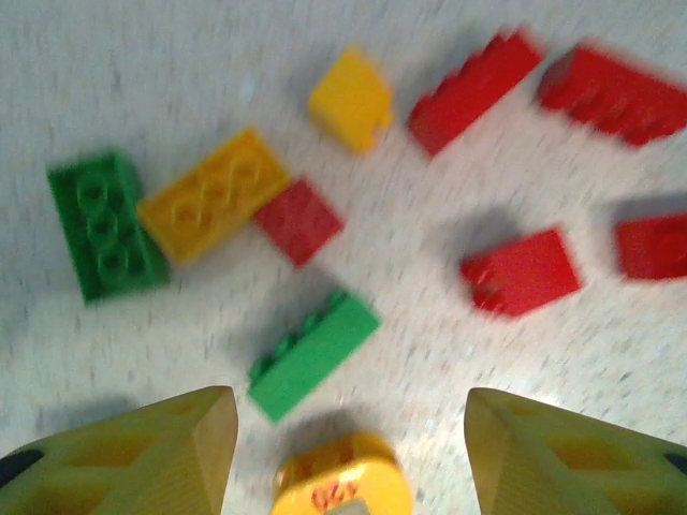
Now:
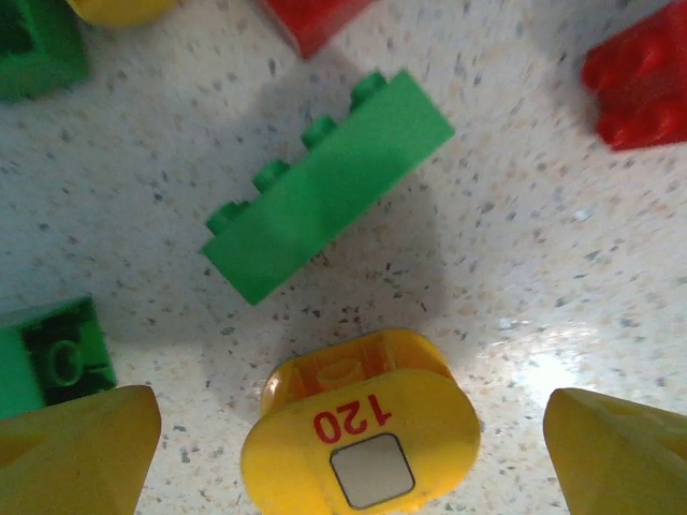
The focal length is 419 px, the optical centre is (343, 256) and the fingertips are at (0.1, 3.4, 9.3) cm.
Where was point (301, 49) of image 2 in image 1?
[294, 263]
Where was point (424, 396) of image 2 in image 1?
[378, 474]
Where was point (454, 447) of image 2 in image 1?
[399, 508]
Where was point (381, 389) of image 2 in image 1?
[352, 472]
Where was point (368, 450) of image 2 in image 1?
[346, 512]
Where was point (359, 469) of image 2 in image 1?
out of view
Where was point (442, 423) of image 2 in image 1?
[390, 492]
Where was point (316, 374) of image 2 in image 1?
[311, 464]
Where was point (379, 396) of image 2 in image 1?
[351, 476]
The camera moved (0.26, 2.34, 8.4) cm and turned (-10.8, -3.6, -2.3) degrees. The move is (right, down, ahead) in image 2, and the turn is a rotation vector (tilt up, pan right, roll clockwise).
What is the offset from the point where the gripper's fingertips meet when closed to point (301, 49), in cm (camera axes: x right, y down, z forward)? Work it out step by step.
Same point in image 1: (294, 263)
Lens distortion: small
With the camera's turn undone = (294, 263) rotated by (10.8, 3.6, 2.3) degrees = (321, 182)
Disparity in y = 182 - 49 = 133 px
Pixels from centre = 182 - 256 = -74 px
Depth = (focal length * move down - pixels from centre * move ahead) / disparity = (419 * 2.34 - (-74) * 8.4) / 133 = (980.46 - (-621.6)) / 133 = 1602.06 / 133 = 12.0 cm
Right of the camera = (x - centre x) * depth / focal length = (301 - 343) * 12.0 / 419 = -1.2 cm
Down from the camera = (y - centre y) * depth / focal length = (49 - 256) * 12.0 / 419 = -5.9 cm
Offset = (right, down, depth) - fingertips = (-1.2, -5.9, 12.0) - (0.1, 3.4, 9.3) = (-1.3, -9.3, 2.7) cm
If I closed now, would that point be between the fingertips? no
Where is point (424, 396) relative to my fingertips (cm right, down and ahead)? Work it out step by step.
Same point in image 1: (378, 474)
Lens distortion: small
With the camera's turn undone = (378, 474) rotated by (10.8, 3.6, 2.3) degrees = (394, 384)
Disparity in x = 394 - 424 = -30 px
Pixels from centre = 394 - 343 = 51 px
Depth = (focal length * move right - pixels from centre * move ahead) / disparity = (419 * 0.26 - 51 * 8.4) / (-30) = (108.94 - 428.4) / (-30) = -319.46 / (-30) = 10.6 cm
Right of the camera = (x - centre x) * depth / focal length = (424 - 343) * 10.6 / 419 = 2.0 cm
Down from the camera = (y - centre y) * depth / focal length = (396 - 256) * 10.6 / 419 = 3.5 cm
Offset = (right, down, depth) - fingertips = (2.0, 3.5, 10.6) - (0.1, 3.4, 9.3) = (1.9, 0.1, 1.3) cm
If I closed now, would that point be between the fingertips? maybe
